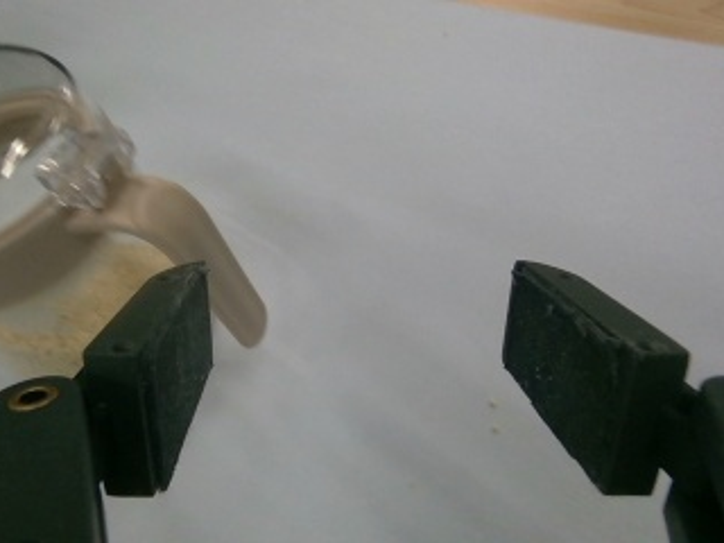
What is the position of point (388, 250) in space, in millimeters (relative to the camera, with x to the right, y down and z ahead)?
(11, -9, 214)

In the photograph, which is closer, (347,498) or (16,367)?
(347,498)

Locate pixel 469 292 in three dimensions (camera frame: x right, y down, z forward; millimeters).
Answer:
(41, 8, 196)

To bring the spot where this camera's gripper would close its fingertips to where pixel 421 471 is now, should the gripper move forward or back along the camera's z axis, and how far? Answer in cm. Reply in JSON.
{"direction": "forward", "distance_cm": 4.6}

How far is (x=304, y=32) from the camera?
338mm

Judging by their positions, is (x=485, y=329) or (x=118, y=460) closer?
(x=118, y=460)

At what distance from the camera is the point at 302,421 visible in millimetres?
173

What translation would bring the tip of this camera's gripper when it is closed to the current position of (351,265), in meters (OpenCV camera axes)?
(-0.004, -0.009, 0.098)

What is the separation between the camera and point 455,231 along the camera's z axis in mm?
215

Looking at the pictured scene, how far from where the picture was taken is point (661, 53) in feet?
0.884

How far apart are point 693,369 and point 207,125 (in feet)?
0.858

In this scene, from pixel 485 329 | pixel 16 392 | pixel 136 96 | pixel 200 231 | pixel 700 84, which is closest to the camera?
pixel 16 392

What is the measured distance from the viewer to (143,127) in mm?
295

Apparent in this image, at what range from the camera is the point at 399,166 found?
0.244 metres

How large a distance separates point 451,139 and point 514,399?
136 mm

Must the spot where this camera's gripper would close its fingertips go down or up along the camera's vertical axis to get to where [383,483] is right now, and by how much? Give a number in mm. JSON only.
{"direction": "down", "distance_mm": 61}

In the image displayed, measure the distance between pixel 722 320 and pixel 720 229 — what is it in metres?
0.042

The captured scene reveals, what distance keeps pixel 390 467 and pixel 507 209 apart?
0.120 metres

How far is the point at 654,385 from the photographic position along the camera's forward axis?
7.0 centimetres

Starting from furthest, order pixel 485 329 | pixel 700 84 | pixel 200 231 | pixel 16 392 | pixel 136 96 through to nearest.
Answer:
pixel 136 96 > pixel 700 84 > pixel 485 329 > pixel 200 231 > pixel 16 392

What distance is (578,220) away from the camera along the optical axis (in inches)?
8.29

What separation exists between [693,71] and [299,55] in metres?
0.219

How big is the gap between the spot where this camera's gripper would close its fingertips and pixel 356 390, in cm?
7.4

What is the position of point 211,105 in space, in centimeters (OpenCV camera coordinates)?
(-9.4, -10.4, 30.0)

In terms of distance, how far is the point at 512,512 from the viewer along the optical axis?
14.9 cm

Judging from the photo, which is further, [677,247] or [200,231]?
[677,247]

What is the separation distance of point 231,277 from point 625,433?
10.9 centimetres
